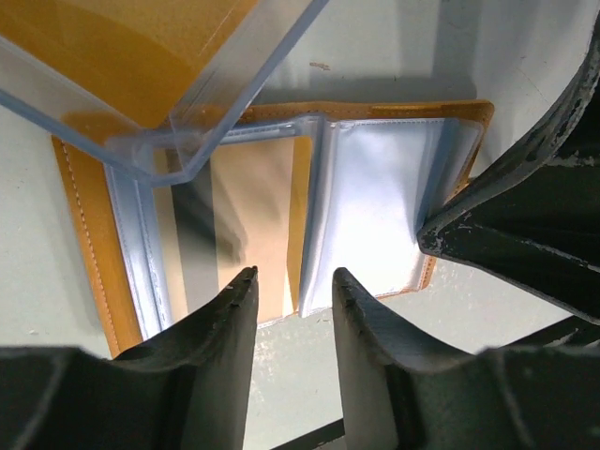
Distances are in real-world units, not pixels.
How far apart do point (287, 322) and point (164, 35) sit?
0.141 meters

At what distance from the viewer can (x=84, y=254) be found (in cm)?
14.3

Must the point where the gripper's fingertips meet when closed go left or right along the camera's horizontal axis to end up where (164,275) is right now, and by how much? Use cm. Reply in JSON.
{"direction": "left", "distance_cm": 4.9}

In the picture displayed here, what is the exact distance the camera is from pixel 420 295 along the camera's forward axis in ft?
0.753

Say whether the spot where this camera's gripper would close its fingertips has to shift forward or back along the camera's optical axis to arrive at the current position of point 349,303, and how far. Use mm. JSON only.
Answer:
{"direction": "back", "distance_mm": 42}

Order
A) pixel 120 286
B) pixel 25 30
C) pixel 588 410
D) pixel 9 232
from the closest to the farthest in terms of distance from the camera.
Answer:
1. pixel 588 410
2. pixel 25 30
3. pixel 9 232
4. pixel 120 286

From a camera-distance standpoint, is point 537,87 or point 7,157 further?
point 537,87

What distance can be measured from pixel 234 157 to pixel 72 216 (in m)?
0.058

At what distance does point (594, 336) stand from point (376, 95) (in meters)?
0.326

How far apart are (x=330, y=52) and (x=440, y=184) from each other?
3.04 inches

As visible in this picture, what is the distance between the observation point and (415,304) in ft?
0.764

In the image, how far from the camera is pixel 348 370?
4.06 inches

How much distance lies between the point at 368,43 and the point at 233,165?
0.201 feet

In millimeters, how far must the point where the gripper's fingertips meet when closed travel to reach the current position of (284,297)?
32

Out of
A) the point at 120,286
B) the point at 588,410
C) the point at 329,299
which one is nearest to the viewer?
the point at 588,410

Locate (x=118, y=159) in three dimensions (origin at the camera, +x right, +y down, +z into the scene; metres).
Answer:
(-0.053, -0.019, 0.117)

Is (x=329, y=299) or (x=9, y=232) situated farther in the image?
(x=329, y=299)

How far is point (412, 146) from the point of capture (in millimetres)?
159

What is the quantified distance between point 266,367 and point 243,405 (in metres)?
0.111

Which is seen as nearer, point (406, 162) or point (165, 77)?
point (165, 77)

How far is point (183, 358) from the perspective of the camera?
0.226 ft

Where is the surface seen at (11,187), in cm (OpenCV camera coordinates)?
(-8.9, -1.2, 12.3)

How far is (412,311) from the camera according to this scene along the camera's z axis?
0.775ft

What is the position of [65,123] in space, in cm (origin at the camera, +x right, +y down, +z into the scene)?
(-6.6, -2.9, 11.3)

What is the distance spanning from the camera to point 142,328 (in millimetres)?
166

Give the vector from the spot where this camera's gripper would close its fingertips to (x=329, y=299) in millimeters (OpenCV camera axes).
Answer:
(16, 16, 44)

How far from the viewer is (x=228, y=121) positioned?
0.128m
